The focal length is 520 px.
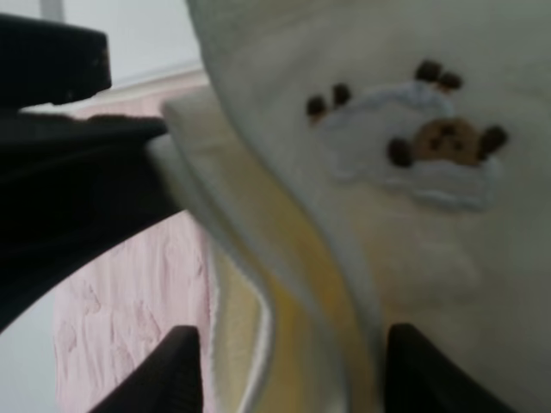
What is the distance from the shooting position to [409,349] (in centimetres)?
10.2

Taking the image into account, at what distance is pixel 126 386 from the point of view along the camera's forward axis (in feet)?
0.296

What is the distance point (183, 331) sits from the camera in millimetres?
112

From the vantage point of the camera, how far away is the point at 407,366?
101 mm

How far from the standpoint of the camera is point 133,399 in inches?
3.40

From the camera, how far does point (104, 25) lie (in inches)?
12.67

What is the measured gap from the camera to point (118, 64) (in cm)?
31.6

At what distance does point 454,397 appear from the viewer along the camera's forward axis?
86 mm

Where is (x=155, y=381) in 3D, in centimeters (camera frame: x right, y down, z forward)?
(-2.1, 3.0, 9.1)

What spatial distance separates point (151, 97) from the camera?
29.1 centimetres

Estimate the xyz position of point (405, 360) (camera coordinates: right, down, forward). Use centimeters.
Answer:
(2.5, 2.9, 10.2)
